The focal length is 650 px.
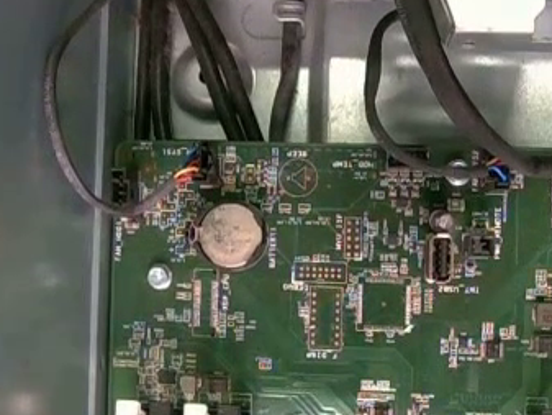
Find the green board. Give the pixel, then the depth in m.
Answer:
(477, 327), 0.197 m

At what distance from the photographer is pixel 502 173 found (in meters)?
0.178

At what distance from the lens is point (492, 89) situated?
21.3cm

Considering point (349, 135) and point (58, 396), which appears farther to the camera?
point (349, 135)

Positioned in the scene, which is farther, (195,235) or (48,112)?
(195,235)

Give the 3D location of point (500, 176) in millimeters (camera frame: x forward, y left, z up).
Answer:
(179, -64, 9)

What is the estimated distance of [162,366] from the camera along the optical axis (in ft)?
0.693

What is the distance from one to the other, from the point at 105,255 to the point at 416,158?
0.103m

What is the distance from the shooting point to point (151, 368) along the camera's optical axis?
0.695ft

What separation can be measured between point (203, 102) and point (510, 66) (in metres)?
0.105

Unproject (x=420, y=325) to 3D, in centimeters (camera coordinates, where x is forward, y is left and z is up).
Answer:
(20.0, -4.6, -3.7)

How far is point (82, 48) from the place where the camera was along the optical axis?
0.198 metres

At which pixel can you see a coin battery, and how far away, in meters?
(230, 233), 0.204 meters

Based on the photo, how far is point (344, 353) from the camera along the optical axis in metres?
0.203

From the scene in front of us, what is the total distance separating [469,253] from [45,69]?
131mm

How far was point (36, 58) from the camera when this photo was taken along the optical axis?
0.174 m

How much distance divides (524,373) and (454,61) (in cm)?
10.5

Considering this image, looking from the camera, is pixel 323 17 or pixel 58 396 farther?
pixel 323 17

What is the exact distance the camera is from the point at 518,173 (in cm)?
18.0
